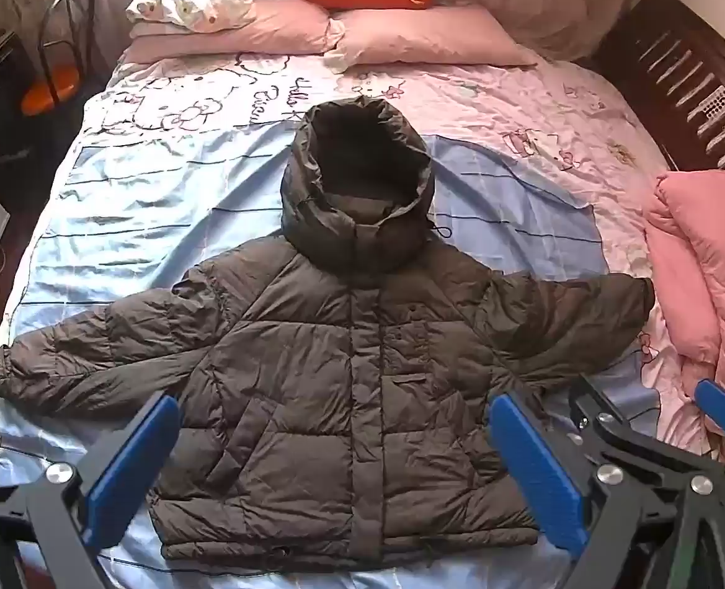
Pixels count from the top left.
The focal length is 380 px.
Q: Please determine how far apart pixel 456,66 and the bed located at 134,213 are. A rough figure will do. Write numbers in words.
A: forty-one inches
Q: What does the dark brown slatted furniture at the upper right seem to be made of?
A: Wood
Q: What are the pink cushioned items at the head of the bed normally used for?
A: Resting your head while sleeping
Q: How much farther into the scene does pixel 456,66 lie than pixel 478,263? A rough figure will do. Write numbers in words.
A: fifteen inches
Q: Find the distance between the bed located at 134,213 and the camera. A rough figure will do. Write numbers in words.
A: twenty-seven inches
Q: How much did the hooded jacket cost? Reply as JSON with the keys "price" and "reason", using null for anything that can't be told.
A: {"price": null, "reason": "The photo doesn't show what the jacket cost."}
